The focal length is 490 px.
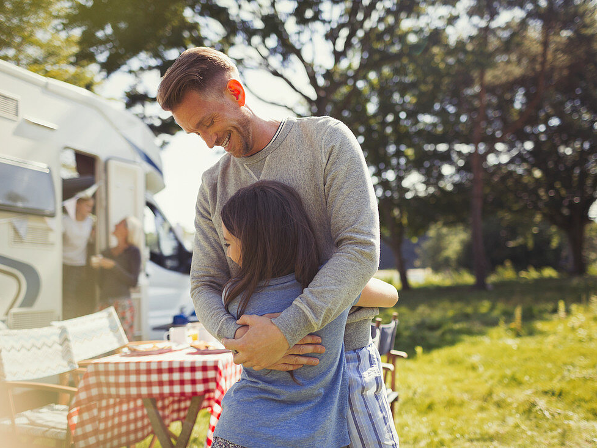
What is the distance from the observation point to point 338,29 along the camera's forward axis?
37.6 ft

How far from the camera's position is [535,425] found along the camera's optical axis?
3.93 m

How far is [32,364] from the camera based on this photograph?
129 inches

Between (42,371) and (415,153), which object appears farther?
(415,153)

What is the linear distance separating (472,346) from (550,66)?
38.2 ft

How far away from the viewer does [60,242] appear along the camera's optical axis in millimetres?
4660

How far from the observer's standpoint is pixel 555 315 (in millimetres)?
8349

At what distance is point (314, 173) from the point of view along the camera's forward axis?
1467 mm

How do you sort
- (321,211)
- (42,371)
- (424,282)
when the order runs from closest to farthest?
(321,211) < (42,371) < (424,282)

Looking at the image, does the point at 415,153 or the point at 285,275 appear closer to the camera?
the point at 285,275

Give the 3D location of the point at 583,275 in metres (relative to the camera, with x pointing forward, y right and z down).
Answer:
(17.26, 10.20, 1.84)

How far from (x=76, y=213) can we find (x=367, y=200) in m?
4.72

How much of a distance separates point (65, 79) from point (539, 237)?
20.4 m

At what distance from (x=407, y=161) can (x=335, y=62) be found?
21.1 feet

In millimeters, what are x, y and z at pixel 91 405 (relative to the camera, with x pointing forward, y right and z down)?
(2686, -1128, 989)

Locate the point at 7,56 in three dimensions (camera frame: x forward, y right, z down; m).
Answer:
(10.21, -5.99, -3.45)

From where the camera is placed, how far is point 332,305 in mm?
1236

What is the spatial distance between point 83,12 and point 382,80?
7873 mm

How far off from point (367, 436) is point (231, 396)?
1.28ft

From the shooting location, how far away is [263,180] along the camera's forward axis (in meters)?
1.46

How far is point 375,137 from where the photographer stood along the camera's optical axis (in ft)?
51.2

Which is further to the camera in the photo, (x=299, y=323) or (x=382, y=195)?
(x=382, y=195)

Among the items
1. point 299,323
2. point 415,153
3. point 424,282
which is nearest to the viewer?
point 299,323
